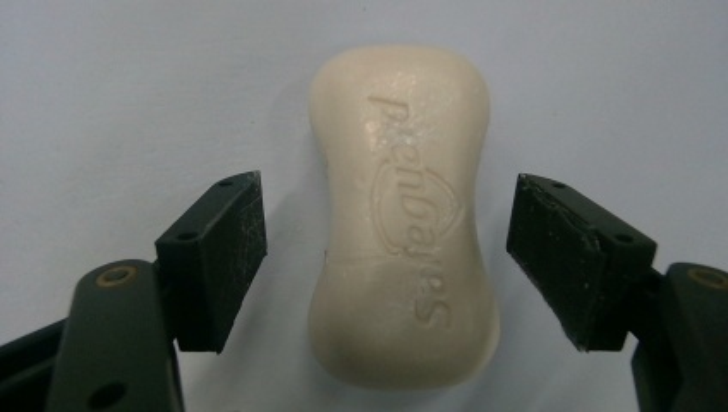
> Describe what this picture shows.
A cream-colored bar of soap with a narrow middle and raised lettering lies on a plain pale surface between two black gripper jaws.
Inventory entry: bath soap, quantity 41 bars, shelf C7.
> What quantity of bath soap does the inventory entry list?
The entry lists 41 bars of bath soap.
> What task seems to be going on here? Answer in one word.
Grasping
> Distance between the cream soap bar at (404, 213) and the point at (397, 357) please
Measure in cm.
The straight-line distance between the cream soap bar at (404, 213) and the point at (397, 357) is 3 cm.
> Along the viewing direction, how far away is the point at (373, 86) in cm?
The point at (373, 86) sits 9 cm from the camera.
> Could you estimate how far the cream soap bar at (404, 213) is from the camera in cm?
The cream soap bar at (404, 213) appears at a camera distance of 9 cm.
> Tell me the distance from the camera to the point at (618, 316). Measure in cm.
From the viewpoint of this photo, the point at (618, 316) is 7 cm away.
